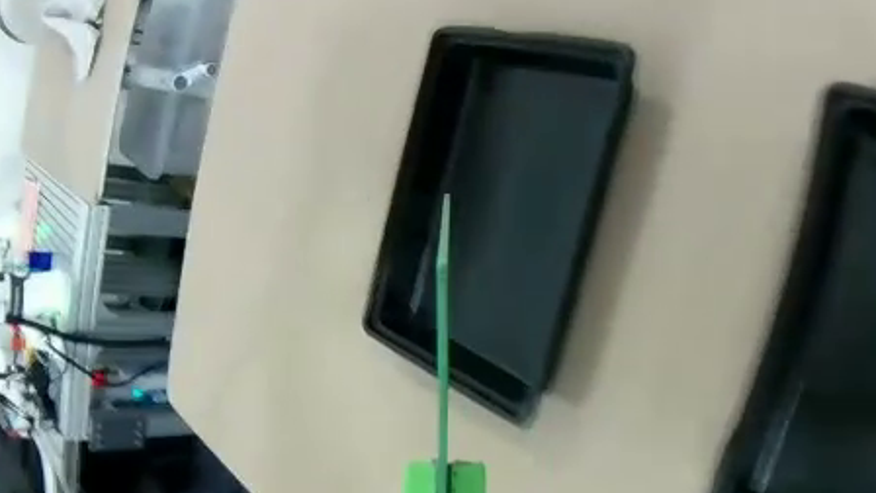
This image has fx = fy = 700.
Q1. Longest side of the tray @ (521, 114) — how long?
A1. Around 7.4 in.

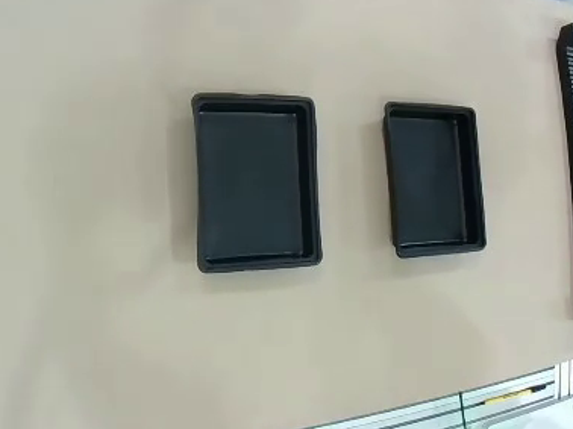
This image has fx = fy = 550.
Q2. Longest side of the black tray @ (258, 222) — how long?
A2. Around 7.4 in.

